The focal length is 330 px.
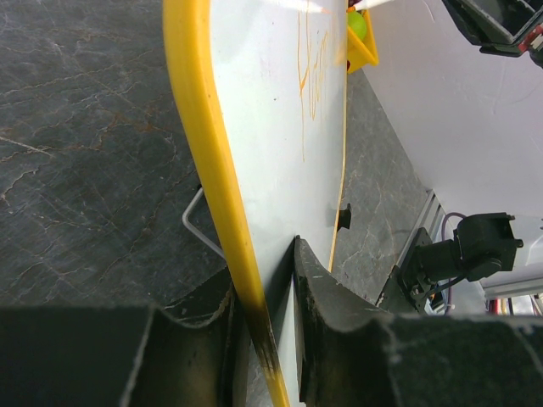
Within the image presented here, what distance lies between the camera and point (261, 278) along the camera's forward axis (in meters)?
0.094

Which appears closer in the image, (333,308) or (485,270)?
(333,308)

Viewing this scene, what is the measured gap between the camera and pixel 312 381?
0.088m

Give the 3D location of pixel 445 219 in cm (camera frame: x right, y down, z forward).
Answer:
(41.4, 3.6, 81.0)

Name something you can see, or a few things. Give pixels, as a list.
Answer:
- wire leg (186, 220)

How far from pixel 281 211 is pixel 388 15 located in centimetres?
76.2

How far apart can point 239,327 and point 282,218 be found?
40 mm

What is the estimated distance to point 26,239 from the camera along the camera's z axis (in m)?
0.185

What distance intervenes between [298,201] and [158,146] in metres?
0.170

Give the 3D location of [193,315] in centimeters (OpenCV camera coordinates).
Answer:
(-1.8, 2.5, 7.3)

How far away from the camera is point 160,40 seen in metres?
0.317

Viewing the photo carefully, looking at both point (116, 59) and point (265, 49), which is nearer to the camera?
point (265, 49)

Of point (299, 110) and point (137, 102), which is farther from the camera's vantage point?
point (137, 102)

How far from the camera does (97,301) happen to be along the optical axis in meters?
0.200

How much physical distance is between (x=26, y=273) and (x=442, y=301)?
614mm

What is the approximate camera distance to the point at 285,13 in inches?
4.41

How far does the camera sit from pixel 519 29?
25.6 cm

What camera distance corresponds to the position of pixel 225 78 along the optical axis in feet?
0.217
